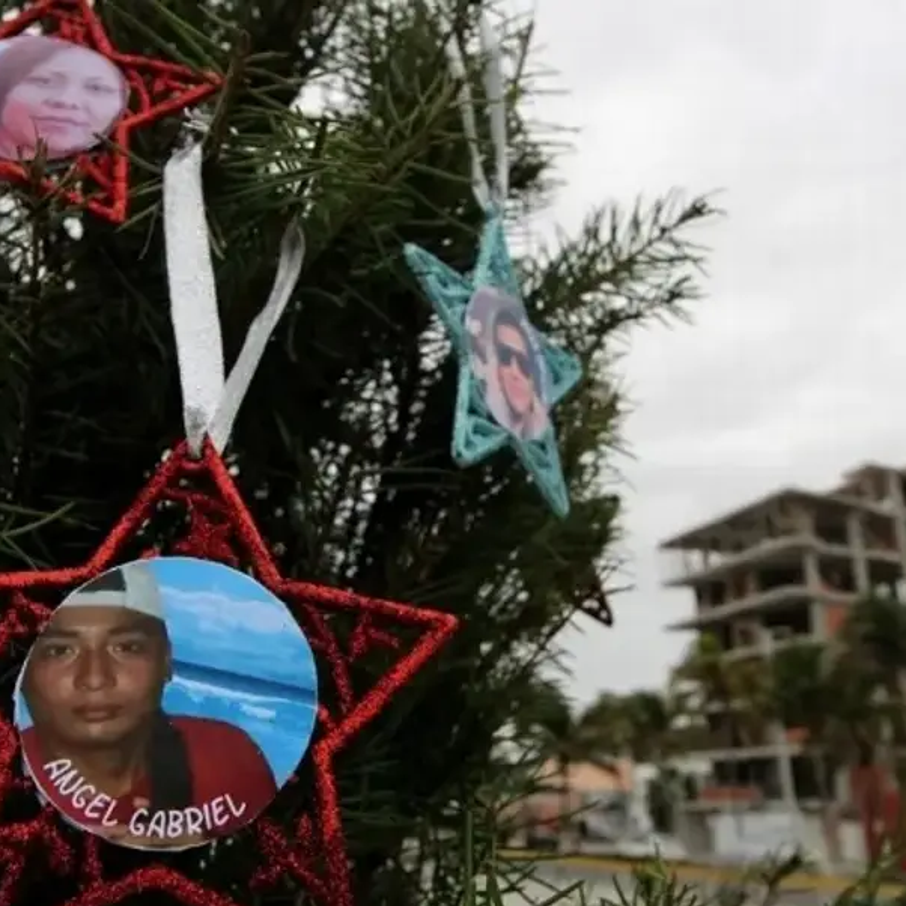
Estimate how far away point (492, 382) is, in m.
0.477
